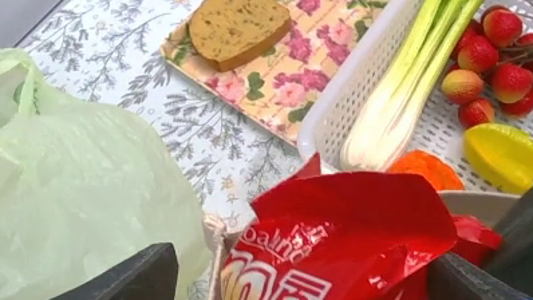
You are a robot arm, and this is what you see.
Q: quick one: does the pale green plastic bag at pixel (x=24, y=186) move right or left to get to the glossy red snack packet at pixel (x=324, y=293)?
A: Right.
Q: Ignoring horizontal offset, is the glossy red snack packet down or up from the pale green plastic bag at pixel (x=24, y=186) in the frame?
A: Down.
Q: to bring the glossy red snack packet to the pale green plastic bag at pixel (x=24, y=186), closer to camera or farther from camera?
A: Farther.
